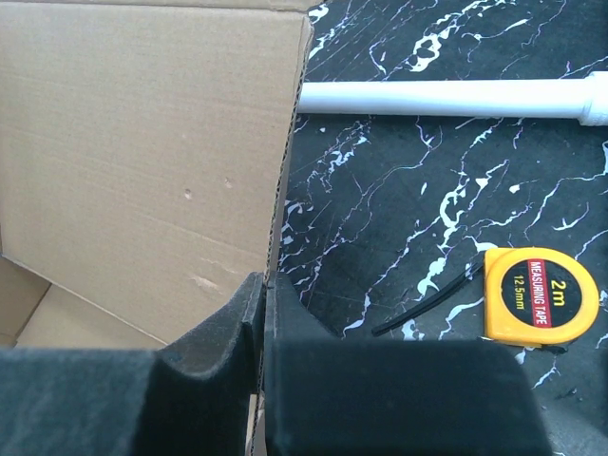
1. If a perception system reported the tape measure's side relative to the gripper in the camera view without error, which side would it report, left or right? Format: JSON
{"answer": "right"}
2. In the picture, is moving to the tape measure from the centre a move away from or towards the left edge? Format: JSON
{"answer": "away from"}
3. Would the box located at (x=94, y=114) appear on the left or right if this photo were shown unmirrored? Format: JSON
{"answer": "left"}
